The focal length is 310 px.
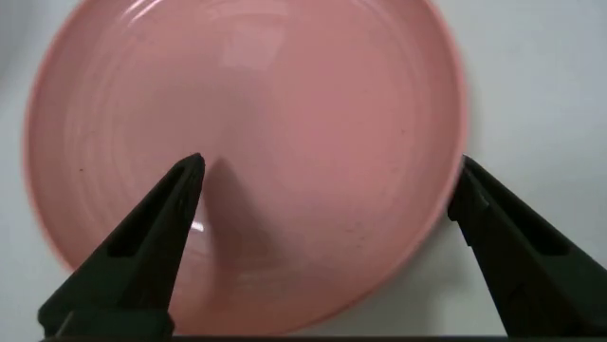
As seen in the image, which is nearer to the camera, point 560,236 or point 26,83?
point 560,236

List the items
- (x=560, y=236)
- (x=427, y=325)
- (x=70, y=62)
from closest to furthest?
(x=560, y=236), (x=427, y=325), (x=70, y=62)

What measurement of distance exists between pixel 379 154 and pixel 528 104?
65 millimetres

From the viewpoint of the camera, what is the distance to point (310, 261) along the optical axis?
12.1 centimetres

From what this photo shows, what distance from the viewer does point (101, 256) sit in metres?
0.072

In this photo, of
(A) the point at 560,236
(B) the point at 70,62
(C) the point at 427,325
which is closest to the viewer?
(A) the point at 560,236

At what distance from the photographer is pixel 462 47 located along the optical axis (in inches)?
5.25

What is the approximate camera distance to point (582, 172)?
0.116 meters

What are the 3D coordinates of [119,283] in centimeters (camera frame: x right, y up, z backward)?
(-3.8, -2.4, -6.5)

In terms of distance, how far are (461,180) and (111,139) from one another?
0.480ft

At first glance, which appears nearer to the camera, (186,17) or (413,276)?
(413,276)

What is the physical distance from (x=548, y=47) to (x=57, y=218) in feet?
0.707

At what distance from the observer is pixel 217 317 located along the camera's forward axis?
4.68 inches

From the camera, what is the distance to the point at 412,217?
114 millimetres

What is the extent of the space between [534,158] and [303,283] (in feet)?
0.336

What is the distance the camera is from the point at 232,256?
0.413ft

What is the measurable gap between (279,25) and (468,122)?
0.091 metres

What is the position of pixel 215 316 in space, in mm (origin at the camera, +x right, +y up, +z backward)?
(-32, -56, -119)

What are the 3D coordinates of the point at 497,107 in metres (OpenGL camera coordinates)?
(0.081, 0.026, -0.125)

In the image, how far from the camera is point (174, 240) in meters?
0.091

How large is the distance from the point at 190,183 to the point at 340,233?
0.194 ft

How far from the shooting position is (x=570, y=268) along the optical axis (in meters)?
0.069

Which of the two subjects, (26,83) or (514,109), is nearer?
(514,109)
